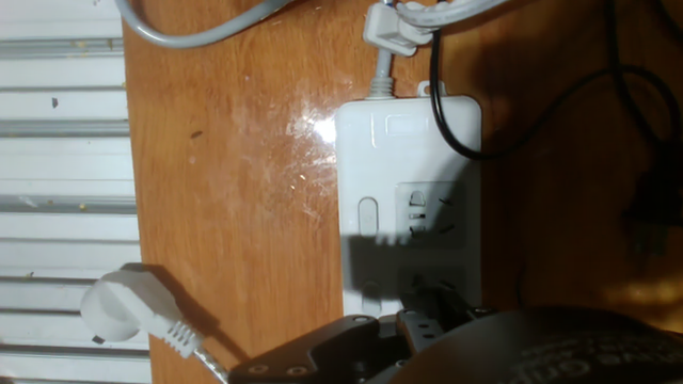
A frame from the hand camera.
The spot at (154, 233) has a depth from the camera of 284 millimeters.
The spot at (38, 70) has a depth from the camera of 279 millimeters.
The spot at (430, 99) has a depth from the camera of 224 millimeters.
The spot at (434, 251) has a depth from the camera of 236 millimeters.
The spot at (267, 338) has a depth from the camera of 286 millimeters.
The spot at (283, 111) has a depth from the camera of 265 millimeters.
